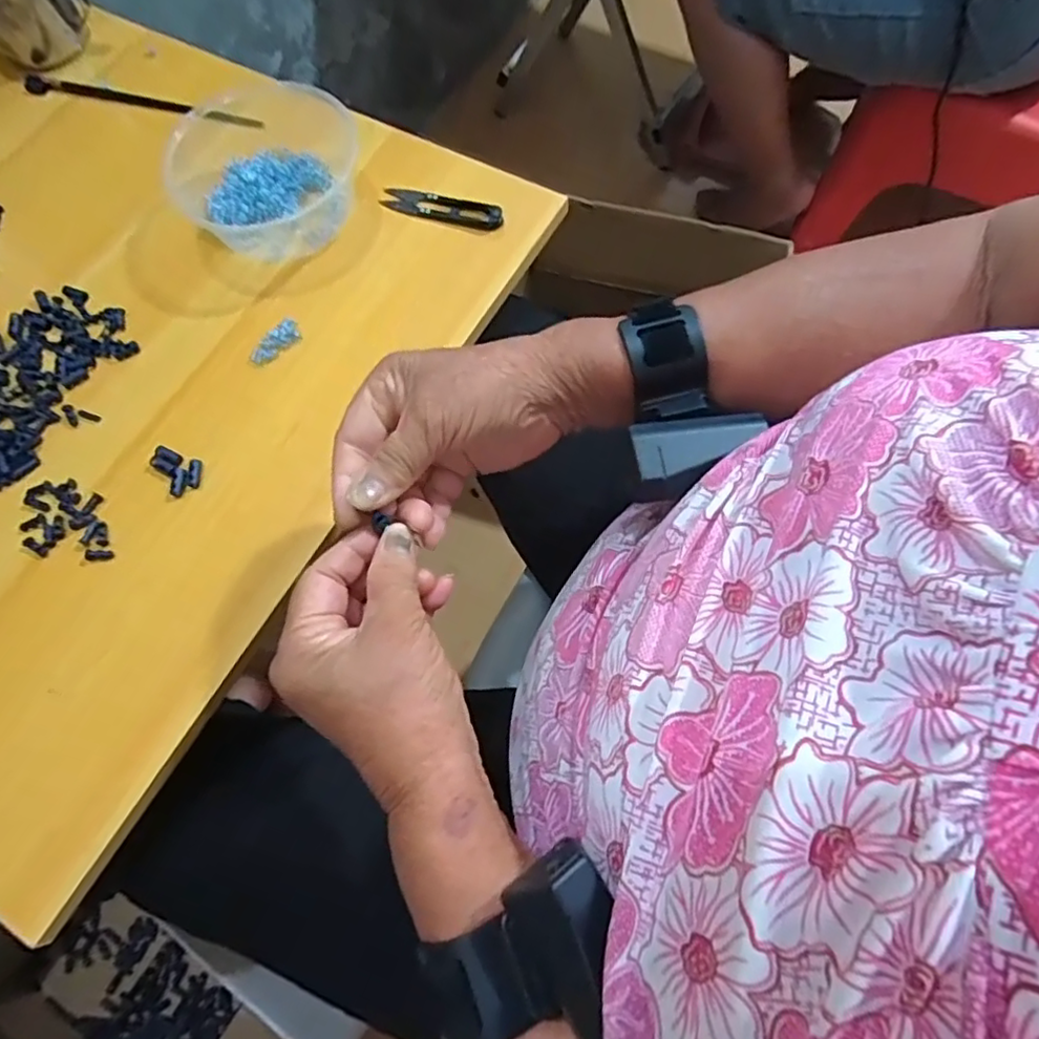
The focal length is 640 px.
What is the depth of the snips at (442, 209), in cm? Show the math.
Edges: (384, 198), (504, 221)
Actual size across the line of sight ≈ 9.8 cm
Size in pixels = √((504 - 384)² + (221 - 198)²) = 122 px
Depth = focal length × actual size / size in pixels = 640 × 9.8 / 122 = 51.4 cm
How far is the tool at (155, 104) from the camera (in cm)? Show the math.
Edges: (23, 83), (263, 126)
Actual size across the line of sight ≈ 21.5 cm
Size in pixels = √((263 - 23)² + (126 - 83)²) = 244 px
Depth = focal length × actual size / size in pixels = 640 × 21.5 / 244 = 56.4 cm
